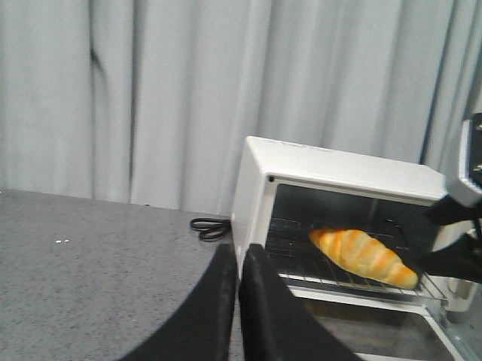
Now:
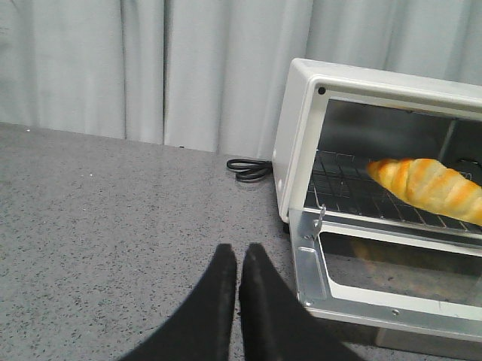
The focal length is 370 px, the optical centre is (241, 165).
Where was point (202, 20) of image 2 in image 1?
[169, 97]
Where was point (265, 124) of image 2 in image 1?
[224, 184]
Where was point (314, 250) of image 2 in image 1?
hidden
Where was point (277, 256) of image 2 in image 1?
hidden
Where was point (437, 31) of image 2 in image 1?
[365, 110]
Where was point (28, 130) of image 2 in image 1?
[0, 192]
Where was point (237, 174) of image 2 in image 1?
[200, 233]
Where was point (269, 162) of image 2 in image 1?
[228, 221]
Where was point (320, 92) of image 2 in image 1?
[270, 180]
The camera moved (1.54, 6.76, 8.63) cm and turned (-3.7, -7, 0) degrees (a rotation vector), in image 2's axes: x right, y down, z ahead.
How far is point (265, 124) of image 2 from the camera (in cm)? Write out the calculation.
Same point in image 1: (224, 184)
Lens distortion: small
Corrected for the turn = (224, 184) rotated by (3.7, 7, 0) degrees = (269, 160)
Disparity in y = 160 - 124 = 36 px
Pixels from centre = 160 - 165 = -5 px
Depth = (focal length · move down - pixels from centre · move ahead) / disparity = (370 · 6.76 - (-5) · 8.63) / 36 = (2501.2 - (-43.15)) / 36 = 2544.35 / 36 = 70.7 cm
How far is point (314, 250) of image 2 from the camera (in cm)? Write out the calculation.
Same point in image 1: hidden, so can't triangulate
Depth ≈ 38.1 cm
